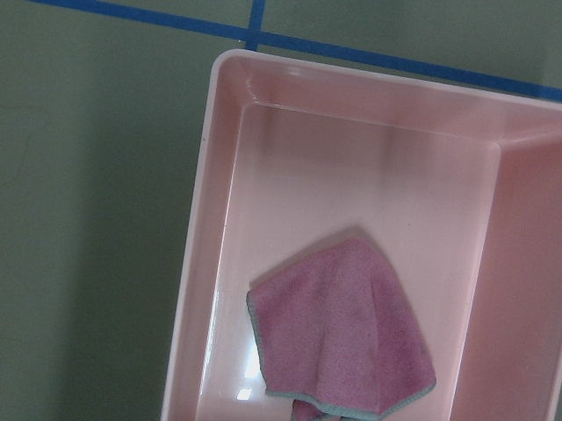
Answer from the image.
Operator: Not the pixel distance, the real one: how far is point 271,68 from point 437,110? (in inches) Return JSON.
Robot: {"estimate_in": 4.7}
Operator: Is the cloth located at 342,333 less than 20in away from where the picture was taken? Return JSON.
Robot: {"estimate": true}
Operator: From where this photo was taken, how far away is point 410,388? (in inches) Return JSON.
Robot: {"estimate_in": 13.3}
